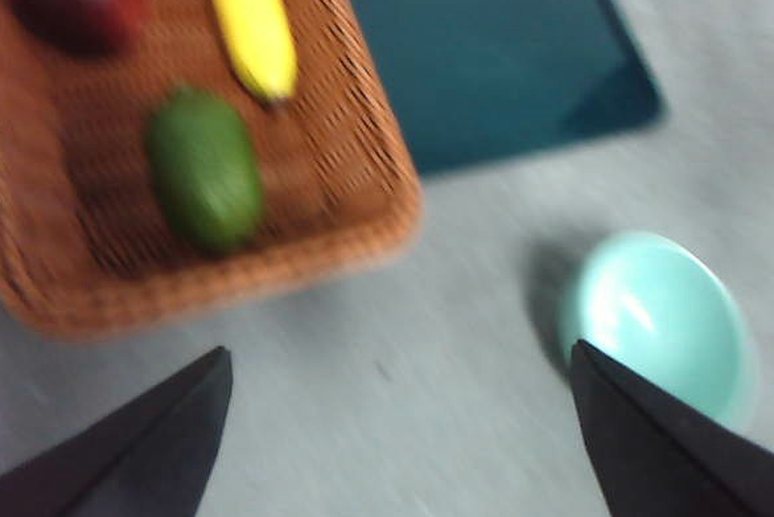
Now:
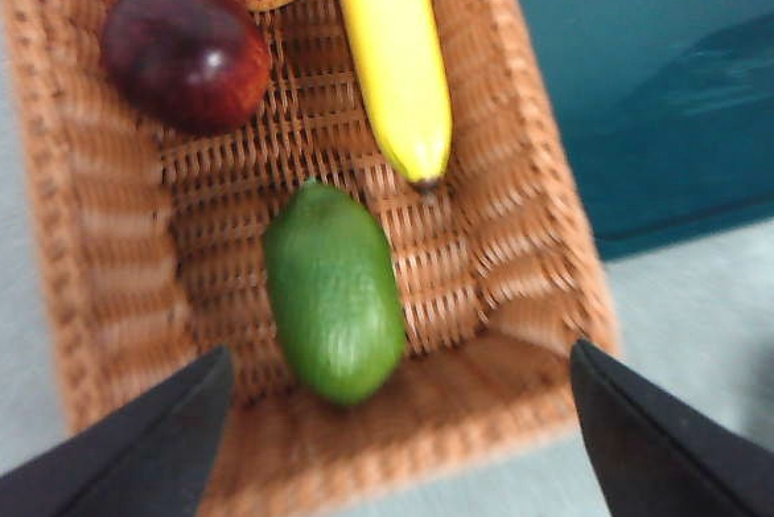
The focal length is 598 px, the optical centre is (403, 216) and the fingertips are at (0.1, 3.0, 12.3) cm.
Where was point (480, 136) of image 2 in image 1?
[318, 72]
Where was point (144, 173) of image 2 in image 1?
[41, 90]
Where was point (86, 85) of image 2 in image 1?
out of view
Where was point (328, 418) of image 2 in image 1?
[206, 259]
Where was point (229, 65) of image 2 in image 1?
out of view
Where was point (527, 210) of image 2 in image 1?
[353, 115]
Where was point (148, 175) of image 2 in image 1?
[44, 92]
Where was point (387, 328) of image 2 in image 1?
[250, 188]
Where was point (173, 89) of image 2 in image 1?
[68, 3]
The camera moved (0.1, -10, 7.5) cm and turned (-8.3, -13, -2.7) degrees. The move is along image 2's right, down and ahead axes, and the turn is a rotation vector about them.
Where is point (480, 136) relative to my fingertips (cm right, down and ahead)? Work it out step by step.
Match in image 1: (318, 72)
Lens distortion: small
With the camera's turn undone = (318, 72) rotated by (8.3, 13, 2.7) degrees = (463, -24)
Parallax in y = -24 - 136 = -160 px
Pixels from centre = -24 - 216 = -240 px
Depth = (focal length * move down - pixels from centre * move ahead) / parallax = (598 * (-10) - (-240) * 7.5) / (-160) = (-5980 - (-1800)) / (-160) = -4180 / (-160) = 26.1 cm
Right of the camera = (x - centre x) * depth / focal length = (480 - 403) * 26.1 / 598 = 3.4 cm
Down from the camera = (y - centre y) * depth / focal length = (136 - 216) * 26.1 / 598 = -3.5 cm
From the fingertips = (right, down, depth) - fingertips = (3.4, -3.5, 26.1) - (0.1, 3.0, 12.3) = (3.3, -6.5, 13.8) cm
Between the fingers? no
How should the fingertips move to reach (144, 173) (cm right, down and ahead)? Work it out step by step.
Match in image 1: (41, 90)
Lens distortion: small
With the camera's turn undone = (41, 90) rotated by (8.3, 13, 2.7) degrees = (204, 1)
Parallax in y = 1 - 173 = -172 px
Pixels from centre = 1 - 216 = -215 px
Depth = (focal length * move down - pixels from centre * move ahead) / parallax = (598 * (-10) - (-215) * 7.5) / (-172) = (-5980 - (-1612.5)) / (-172) = -4367.5 / (-172) = 25.4 cm
Right of the camera = (x - centre x) * depth / focal length = (144 - 403) * 25.4 / 598 = -11.0 cm
Down from the camera = (y - centre y) * depth / focal length = (173 - 216) * 25.4 / 598 = -1.8 cm
From the fingertips = (right, down, depth) - fingertips = (-11.0, -1.8, 25.4) - (0.1, 3.0, 12.3) = (-11.1, -4.8, 13.1) cm
Between the fingers? no
